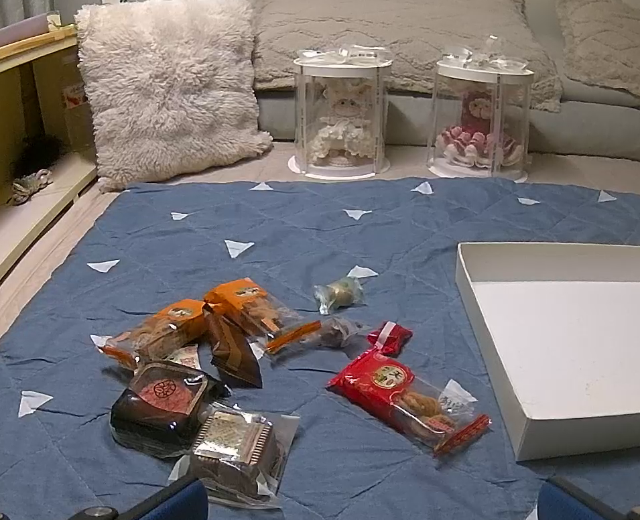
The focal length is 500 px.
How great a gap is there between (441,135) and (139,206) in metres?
0.57

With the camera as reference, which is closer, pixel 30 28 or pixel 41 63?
pixel 30 28

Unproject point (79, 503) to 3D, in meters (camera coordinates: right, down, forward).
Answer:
(-0.180, 0.164, 0.301)

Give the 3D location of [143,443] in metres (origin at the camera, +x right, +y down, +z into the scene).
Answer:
(-0.138, 0.134, 0.348)

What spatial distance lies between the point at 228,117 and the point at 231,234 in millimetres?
349

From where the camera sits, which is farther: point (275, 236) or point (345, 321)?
point (275, 236)

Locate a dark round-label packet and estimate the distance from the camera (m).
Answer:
[160, 405], 0.360 m

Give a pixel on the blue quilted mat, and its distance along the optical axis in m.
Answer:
(374,251), 0.646 m

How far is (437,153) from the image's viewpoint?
0.96 m

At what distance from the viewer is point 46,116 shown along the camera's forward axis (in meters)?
1.06

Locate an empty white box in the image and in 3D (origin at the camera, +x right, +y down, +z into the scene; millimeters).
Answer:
(616,338), at (316, 73, 465)

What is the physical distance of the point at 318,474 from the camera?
1.125 feet

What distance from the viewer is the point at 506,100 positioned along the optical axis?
2.783 feet

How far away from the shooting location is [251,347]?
48.2 centimetres

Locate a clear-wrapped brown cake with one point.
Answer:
[237, 452]

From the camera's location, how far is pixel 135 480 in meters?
0.33

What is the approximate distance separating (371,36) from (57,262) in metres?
0.79

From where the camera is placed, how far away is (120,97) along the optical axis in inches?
32.08

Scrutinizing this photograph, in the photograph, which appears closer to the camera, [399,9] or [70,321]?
[70,321]

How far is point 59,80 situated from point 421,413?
1.09 meters

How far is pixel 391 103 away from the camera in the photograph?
1061 millimetres

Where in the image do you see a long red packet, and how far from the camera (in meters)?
(408, 399), 0.386 meters

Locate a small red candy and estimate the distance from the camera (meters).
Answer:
(391, 338), 0.480 meters
